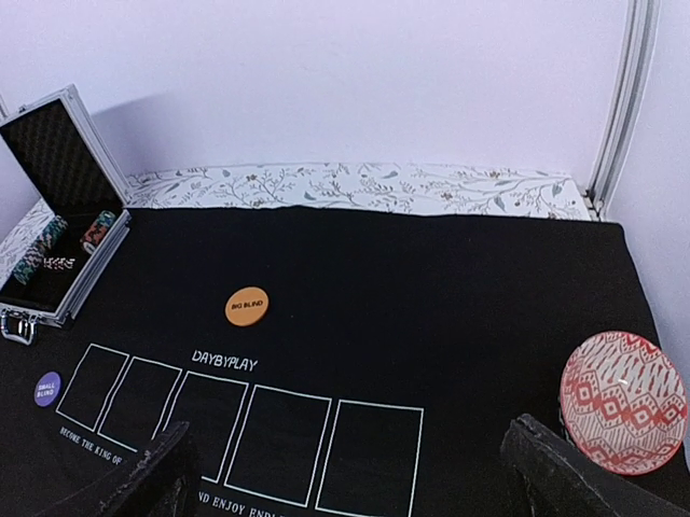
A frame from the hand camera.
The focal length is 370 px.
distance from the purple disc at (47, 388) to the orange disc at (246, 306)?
0.273 m
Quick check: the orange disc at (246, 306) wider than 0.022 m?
yes
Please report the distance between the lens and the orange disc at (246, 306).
0.372 m
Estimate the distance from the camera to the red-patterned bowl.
0.232 m
